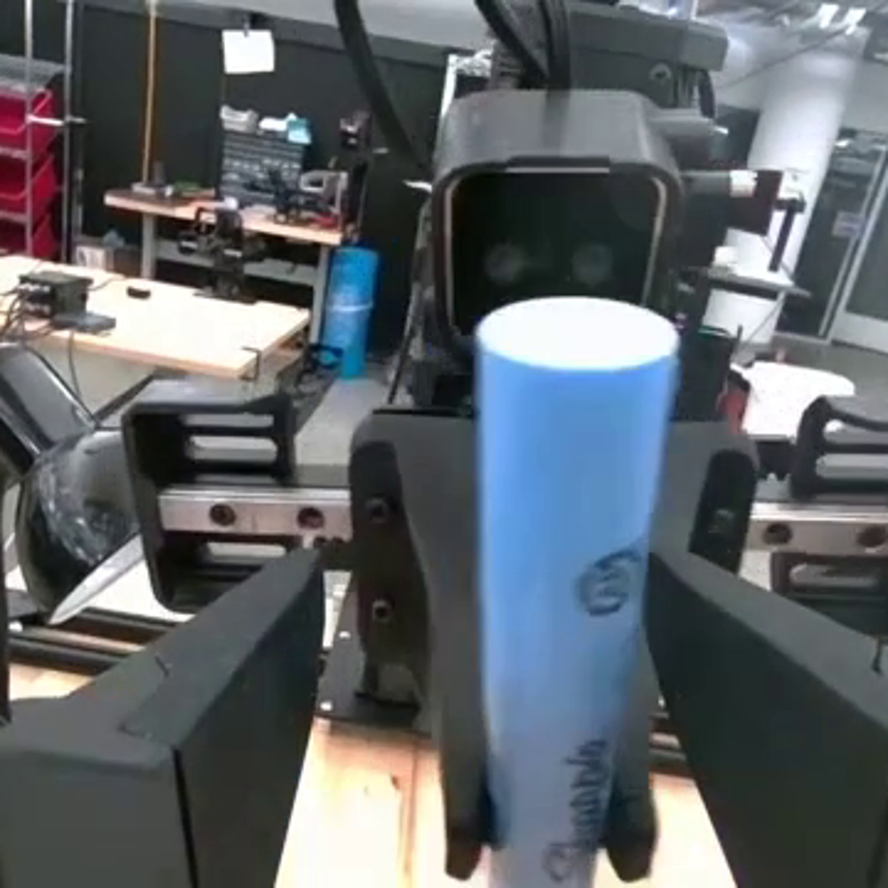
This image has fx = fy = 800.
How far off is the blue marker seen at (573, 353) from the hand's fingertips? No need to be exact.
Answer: about 0.05 m
